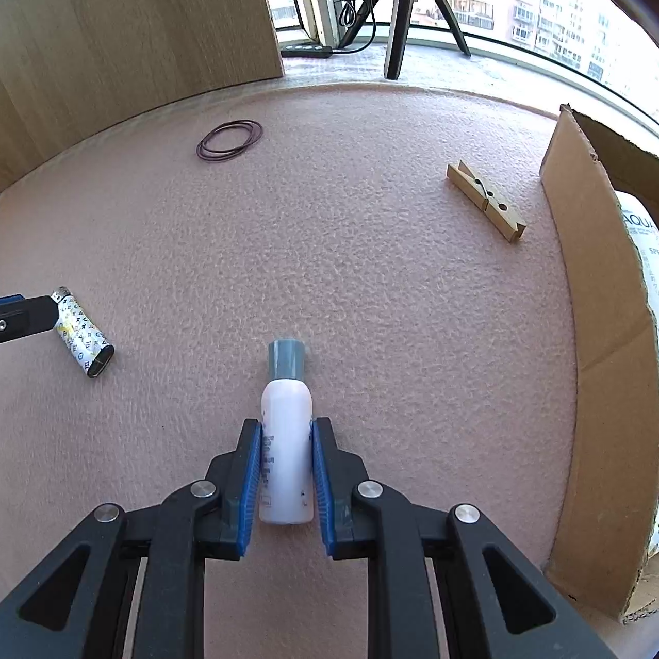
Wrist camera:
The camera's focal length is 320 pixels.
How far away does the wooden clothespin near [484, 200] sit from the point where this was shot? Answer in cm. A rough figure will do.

I'd say 14 cm.

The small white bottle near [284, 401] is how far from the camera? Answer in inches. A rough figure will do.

Roughly 4 in.

